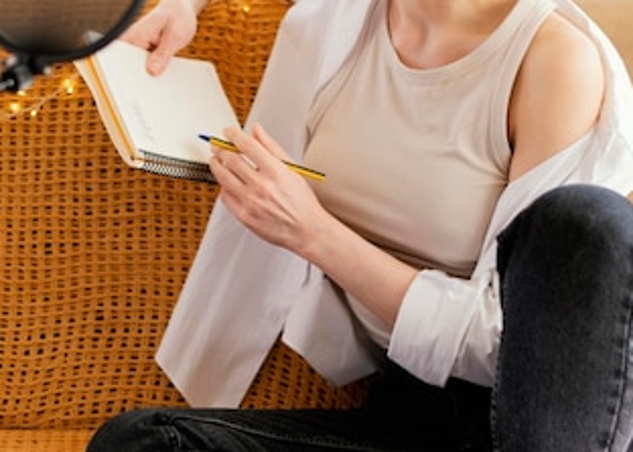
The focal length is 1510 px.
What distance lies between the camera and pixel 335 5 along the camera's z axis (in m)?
1.74

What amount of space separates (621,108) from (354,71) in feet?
1.05

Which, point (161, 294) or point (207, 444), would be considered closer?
point (207, 444)

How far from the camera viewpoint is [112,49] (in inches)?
64.1

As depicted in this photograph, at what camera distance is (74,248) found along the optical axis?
5.76ft

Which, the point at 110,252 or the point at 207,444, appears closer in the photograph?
the point at 207,444

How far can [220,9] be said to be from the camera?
180 centimetres

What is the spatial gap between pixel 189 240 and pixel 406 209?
0.29 meters

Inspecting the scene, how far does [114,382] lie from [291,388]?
0.21 metres

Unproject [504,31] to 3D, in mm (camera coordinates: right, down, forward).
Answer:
(199, -208, 1618)

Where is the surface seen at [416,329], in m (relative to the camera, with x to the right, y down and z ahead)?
(0.10, 0.10, 1.50)

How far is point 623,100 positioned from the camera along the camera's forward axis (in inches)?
61.2

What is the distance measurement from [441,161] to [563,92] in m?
0.15

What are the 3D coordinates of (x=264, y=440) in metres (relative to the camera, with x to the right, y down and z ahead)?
(-0.05, 0.22, 1.52)

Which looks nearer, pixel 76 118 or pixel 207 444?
pixel 207 444

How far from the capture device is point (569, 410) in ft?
4.35

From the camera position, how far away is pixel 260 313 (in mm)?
1733

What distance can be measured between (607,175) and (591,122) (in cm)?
6

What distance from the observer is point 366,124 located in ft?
5.48

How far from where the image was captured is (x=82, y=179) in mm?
1756

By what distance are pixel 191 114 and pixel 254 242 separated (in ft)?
0.56
